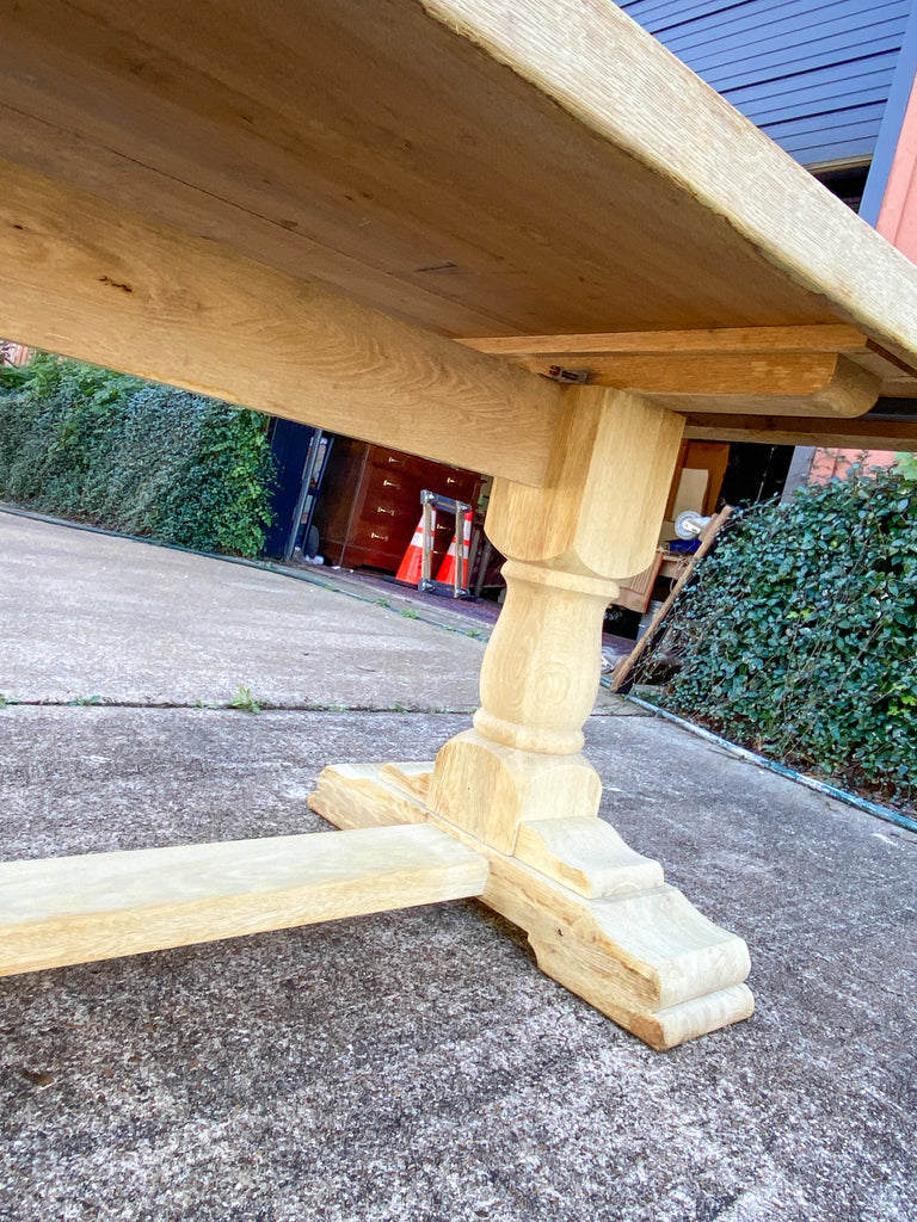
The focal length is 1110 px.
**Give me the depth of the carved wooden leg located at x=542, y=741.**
1.48 metres

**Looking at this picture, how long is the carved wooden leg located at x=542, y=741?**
0.81 metres

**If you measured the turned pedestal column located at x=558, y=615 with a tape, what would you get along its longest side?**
0.63 metres

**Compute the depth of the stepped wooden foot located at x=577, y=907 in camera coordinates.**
1.34 metres

